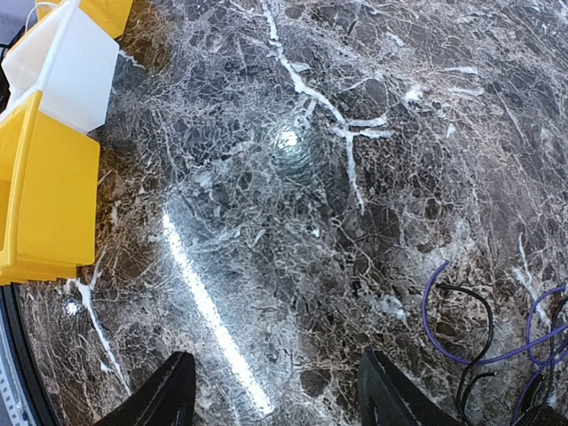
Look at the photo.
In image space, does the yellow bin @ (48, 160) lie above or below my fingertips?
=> The yellow bin @ (48, 160) appears above the fingertips in the image.
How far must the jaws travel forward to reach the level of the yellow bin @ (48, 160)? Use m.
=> Still 0.102 metres.
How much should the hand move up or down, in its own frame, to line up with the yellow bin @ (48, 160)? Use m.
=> The TCP, moving up or down in the gripper's frame to center on the yellow bin @ (48, 160), needs to go 0.049 metres up.
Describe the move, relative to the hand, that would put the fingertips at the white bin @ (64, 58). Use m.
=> Go 0.167 metres left, 0.121 metres up and 0.150 metres forward.
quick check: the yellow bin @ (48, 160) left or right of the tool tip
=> Should be left.
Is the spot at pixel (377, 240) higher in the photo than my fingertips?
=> Yes.
